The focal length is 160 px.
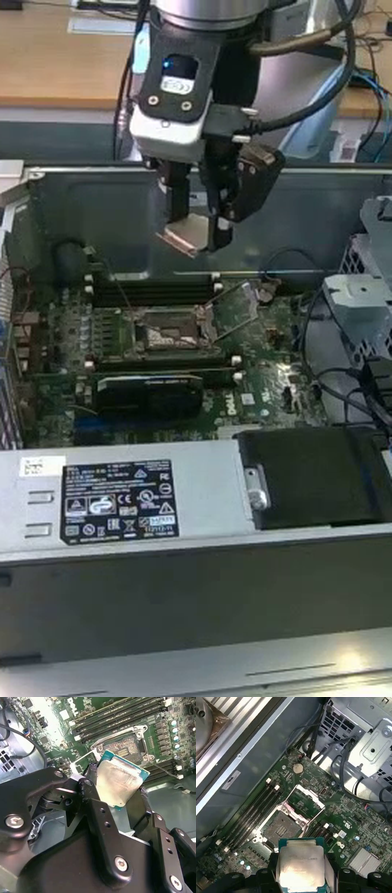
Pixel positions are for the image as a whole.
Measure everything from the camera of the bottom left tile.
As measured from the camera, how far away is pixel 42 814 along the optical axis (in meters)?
0.098

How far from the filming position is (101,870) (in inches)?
2.38

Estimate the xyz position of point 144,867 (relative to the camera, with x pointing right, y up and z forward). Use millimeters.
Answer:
(22, -34, 74)

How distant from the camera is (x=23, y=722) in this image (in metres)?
0.271

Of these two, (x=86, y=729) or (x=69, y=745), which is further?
(x=69, y=745)

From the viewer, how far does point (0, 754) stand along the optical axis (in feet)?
0.972

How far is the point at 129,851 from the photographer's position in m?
0.078

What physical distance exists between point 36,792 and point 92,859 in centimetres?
4.3

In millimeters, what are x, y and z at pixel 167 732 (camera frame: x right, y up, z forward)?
(117, 107, 267)

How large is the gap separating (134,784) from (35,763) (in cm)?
24.9

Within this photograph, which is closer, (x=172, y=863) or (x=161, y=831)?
(x=172, y=863)

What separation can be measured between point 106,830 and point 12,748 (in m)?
0.309

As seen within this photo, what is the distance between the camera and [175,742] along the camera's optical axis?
276 millimetres

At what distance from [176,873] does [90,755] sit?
25.7 centimetres

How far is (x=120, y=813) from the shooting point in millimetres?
311

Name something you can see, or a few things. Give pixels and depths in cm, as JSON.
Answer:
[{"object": "cpu", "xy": [119, 784], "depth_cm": 14.6}]

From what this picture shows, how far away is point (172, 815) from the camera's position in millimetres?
259

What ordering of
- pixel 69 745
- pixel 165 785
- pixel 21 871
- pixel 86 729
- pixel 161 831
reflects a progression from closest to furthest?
pixel 21 871 → pixel 161 831 → pixel 86 729 → pixel 69 745 → pixel 165 785
